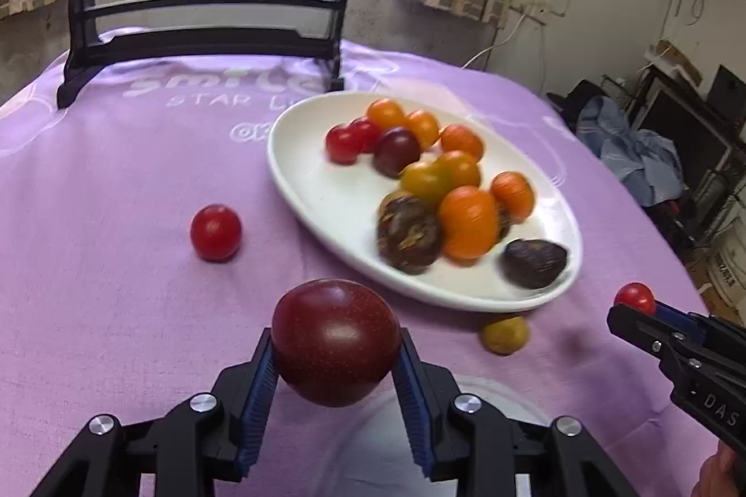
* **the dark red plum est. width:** 4 cm
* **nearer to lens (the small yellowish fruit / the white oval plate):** The small yellowish fruit
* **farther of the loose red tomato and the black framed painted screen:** The black framed painted screen
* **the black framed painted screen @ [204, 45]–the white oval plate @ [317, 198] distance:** 30 cm
